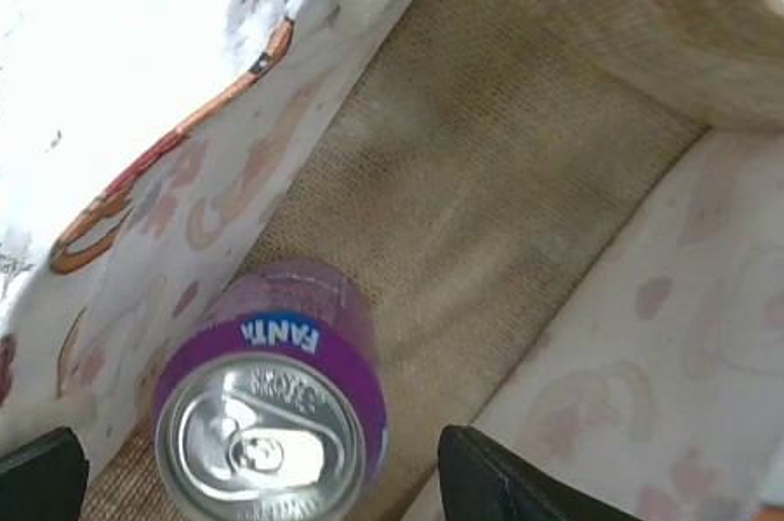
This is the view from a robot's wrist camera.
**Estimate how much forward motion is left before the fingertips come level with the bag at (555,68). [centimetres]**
15.4

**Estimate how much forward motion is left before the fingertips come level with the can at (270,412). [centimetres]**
1.8

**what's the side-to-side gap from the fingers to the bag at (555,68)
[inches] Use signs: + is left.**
-4.1

